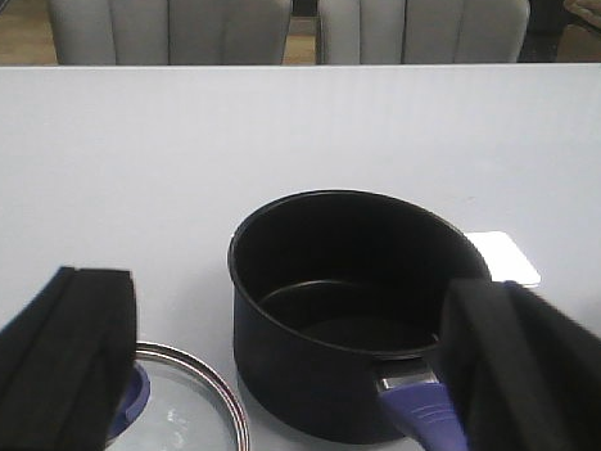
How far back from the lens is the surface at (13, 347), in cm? 8.5cm from the camera.
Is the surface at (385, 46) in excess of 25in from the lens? Yes
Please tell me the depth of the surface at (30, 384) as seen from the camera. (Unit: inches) About 3.1in.
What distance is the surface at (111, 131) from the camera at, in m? About 0.719m from the camera.
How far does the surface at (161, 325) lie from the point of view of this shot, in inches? 18.6in from the camera.
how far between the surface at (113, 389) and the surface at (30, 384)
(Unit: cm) Roughly 1.8cm in a straight line.
